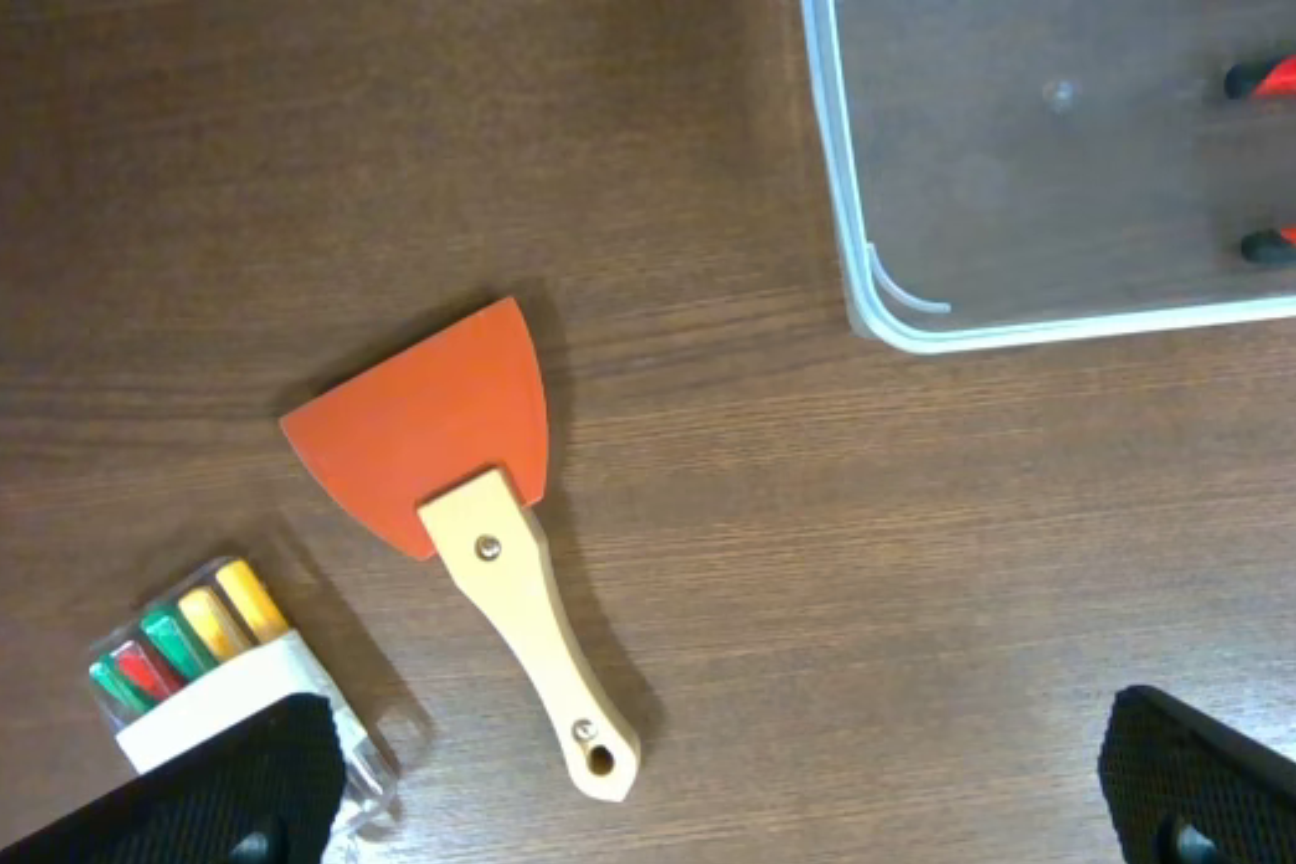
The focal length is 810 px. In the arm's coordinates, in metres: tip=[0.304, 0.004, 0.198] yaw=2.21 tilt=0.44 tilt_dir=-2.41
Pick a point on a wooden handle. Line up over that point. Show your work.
Wooden handle: pixel (485, 532)
Spot straight below the gripper: (749, 528)
Error right in the image ≈ -0.094 m
Error up in the image ≈ -0.001 m
Image right, in the arm's axes = (cos(yaw), sin(yaw)) = (cos(2.21), sin(2.21)) = (-0.597, 0.803)
Image up, in the arm's axes = (-sin(yaw), cos(yaw)) = (-0.803, -0.597)
Move = error right * image right + error up * image up = -0.094 * (-0.597, 0.803) + (-0.001) * (-0.803, -0.597) = (0.057, -0.075) m
New position = tip + move = (0.304, 0.004) + (0.057, -0.075) = (0.361, -0.071) m
Length of the move = sqrt(0.057^2 + (-0.075)^2) = 0.094 m
Already lined up (within 0.02 m)? 0.094 >= 0.02, so no
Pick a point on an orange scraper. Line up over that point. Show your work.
Orange scraper: pixel (418, 443)
Spot straight below the gripper: (749, 528)
Error right in the image ≈ -0.120 m
Error up in the image ≈ 0.032 m
Image right, in the arm's axes = (cos(yaw), sin(yaw)) = (cos(2.21), sin(2.21)) = (-0.597, 0.803)
Image up, in the arm's axes = (-sin(yaw), cos(yaw)) = (-0.803, -0.597)
Move = error right * image right + error up * image up = -0.120 * (-0.597, 0.803) + 0.032 * (-0.803, -0.597) = (0.046, -0.115) m
New position = tip + move = (0.304, 0.004) + (0.046, -0.115) = (0.350, -0.111) m
Length of the move = sqrt(0.046^2 + (-0.115)^2) = 0.124 m
Already lined up (within 0.02 m)? 0.124 >= 0.02, so no
